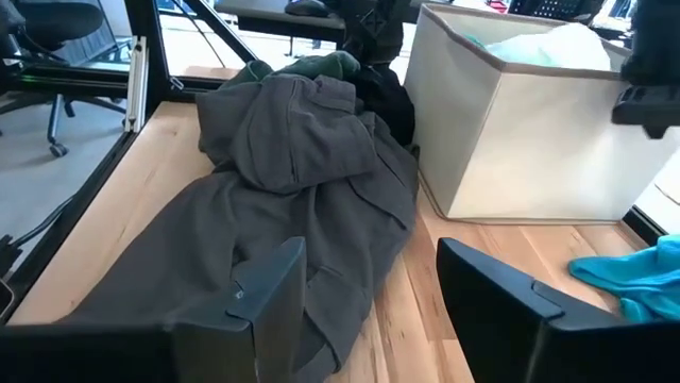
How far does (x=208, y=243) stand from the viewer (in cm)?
34.3

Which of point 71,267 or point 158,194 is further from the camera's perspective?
point 158,194

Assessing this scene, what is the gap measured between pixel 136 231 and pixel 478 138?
0.385 meters

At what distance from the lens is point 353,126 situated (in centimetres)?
40.2

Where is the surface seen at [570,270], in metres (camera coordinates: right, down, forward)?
(0.274, 0.094, 0.414)

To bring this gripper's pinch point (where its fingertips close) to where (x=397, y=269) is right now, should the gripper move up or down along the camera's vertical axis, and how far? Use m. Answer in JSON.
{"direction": "down", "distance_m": 0.067}

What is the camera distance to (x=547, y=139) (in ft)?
1.171

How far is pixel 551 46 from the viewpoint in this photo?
1.353 ft

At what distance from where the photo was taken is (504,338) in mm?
71

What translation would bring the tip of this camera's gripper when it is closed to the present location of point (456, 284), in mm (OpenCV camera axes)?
(20, 6, -17)

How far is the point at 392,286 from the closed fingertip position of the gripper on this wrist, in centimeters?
27.3

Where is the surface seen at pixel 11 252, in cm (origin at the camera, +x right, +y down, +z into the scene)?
(-29.6, 5.3, 30.3)

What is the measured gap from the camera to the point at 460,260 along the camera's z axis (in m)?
0.090

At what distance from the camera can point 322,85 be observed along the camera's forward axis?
0.445m

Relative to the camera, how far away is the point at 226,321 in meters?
0.057

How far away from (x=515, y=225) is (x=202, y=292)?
1.304ft

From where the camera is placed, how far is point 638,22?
12.35 inches

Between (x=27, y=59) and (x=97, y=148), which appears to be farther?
(x=97, y=148)

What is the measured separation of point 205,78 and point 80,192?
347 mm

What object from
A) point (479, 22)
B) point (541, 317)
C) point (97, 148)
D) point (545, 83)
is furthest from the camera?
point (97, 148)

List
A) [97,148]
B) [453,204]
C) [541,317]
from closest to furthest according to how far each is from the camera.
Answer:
[541,317] → [453,204] → [97,148]

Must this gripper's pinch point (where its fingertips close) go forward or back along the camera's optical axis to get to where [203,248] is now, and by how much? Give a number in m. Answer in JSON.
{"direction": "forward", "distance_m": 0.230}

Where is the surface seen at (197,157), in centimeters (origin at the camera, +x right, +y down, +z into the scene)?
(-21.5, -5.1, 50.1)

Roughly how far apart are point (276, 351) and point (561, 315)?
56mm

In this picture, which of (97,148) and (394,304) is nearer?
(394,304)

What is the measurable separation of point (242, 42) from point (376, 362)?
1.769ft

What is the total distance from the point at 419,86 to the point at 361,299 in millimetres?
347
